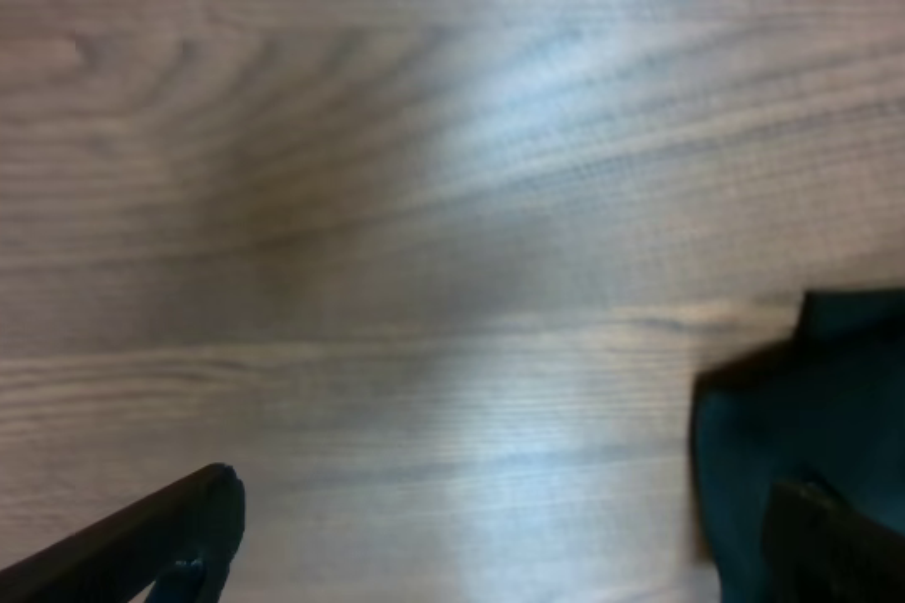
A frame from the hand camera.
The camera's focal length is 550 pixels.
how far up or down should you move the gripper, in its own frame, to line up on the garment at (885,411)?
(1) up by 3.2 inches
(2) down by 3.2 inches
(2)
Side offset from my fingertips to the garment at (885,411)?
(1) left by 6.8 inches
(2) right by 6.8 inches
(2)
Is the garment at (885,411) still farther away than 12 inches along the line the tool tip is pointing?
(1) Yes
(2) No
(2)
